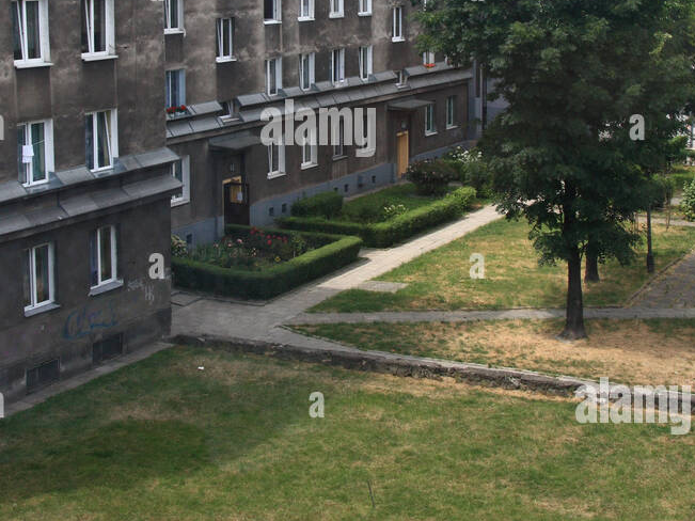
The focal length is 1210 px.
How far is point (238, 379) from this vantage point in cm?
3004

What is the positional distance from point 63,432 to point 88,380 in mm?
3409

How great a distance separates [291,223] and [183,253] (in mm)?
6657

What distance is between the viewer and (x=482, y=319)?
35.1 metres

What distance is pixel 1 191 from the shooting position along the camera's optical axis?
88.8ft

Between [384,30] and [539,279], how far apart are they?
1862 cm

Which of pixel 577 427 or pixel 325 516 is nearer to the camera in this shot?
pixel 325 516

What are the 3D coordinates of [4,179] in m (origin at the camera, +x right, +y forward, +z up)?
(-7.79, 27.29, 1.83)

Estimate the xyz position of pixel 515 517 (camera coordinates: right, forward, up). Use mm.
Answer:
(3000, 22177, -4589)

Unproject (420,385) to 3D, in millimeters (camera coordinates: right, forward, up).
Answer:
(1744, 29527, -3009)

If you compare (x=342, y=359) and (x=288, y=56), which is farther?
(x=288, y=56)

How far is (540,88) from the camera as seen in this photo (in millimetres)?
30667

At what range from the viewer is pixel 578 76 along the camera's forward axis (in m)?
30.4

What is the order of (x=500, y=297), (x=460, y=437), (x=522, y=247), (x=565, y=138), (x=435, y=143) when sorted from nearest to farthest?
1. (x=460, y=437)
2. (x=565, y=138)
3. (x=500, y=297)
4. (x=522, y=247)
5. (x=435, y=143)

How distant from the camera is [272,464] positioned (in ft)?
80.9

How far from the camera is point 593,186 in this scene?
3106 centimetres

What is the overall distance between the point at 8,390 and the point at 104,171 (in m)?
5.86

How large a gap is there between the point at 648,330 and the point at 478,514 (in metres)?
13.6

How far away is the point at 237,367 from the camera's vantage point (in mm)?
30963

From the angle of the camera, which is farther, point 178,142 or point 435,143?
point 435,143

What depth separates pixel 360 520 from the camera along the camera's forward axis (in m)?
22.0

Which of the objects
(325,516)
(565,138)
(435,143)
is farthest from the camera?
(435,143)

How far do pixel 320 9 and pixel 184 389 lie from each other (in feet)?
77.6
